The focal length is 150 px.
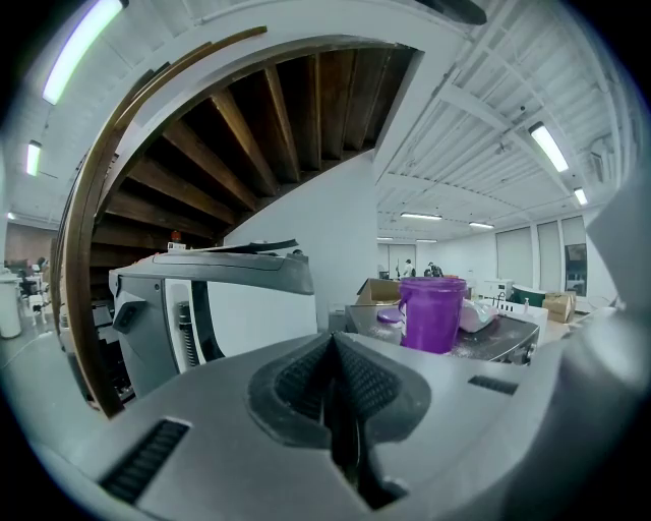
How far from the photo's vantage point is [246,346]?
0.959 feet

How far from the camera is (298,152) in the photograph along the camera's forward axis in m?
1.235

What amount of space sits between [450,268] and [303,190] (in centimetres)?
566.6

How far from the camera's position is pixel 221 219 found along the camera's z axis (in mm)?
1259

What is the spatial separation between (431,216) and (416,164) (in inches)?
72.01

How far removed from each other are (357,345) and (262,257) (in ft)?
1.164

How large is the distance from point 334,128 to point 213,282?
147.6 cm

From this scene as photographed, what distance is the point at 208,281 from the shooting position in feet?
0.898

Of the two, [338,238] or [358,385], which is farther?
[338,238]

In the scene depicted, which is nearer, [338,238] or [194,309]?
[194,309]

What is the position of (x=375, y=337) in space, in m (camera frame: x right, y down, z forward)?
(0.128, 0.215, 0.383)

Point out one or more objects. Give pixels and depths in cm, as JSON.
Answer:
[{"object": "purple tub", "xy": [432, 313], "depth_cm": 27.5}]

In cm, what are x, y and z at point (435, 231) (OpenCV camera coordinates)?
(355.2, -91.0, 447.0)

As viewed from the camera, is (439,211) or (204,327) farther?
(439,211)

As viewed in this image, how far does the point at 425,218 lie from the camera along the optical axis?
3.355 meters

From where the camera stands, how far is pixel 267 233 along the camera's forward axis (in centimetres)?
154.4

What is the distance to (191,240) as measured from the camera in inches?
52.93

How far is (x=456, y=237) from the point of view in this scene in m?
4.497
